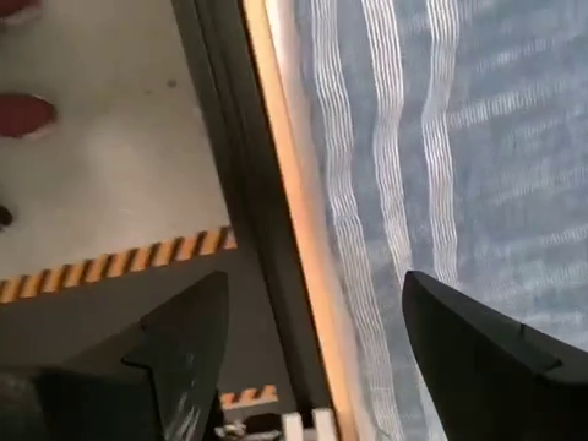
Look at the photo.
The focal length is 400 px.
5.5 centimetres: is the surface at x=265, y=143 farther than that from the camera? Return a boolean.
true
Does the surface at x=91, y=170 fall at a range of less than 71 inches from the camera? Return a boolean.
true
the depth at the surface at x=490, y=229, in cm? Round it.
Around 14 centimetres.
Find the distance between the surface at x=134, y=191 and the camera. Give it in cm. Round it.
87 centimetres from the camera.
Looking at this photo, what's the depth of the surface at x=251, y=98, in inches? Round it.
5 inches.
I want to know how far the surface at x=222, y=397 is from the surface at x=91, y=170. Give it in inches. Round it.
Best guess: 33 inches.
